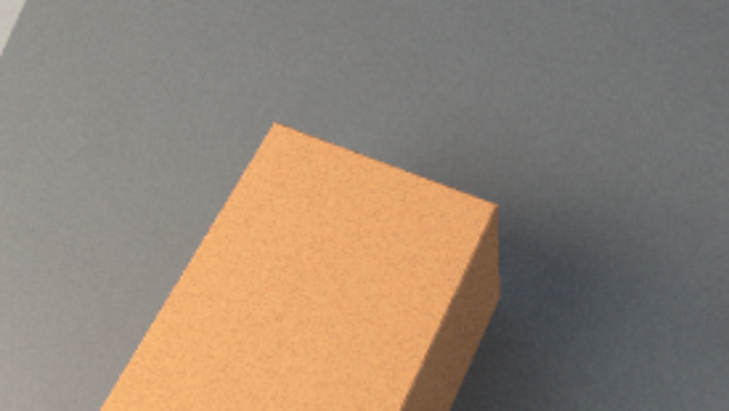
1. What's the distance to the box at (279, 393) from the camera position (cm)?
33.1 centimetres
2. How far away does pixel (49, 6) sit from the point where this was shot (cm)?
52.6 centimetres
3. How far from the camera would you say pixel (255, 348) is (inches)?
13.3 inches
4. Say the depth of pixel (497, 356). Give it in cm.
41.6 centimetres
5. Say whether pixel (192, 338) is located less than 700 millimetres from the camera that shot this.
yep
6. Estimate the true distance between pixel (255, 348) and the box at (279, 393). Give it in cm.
1.7 centimetres
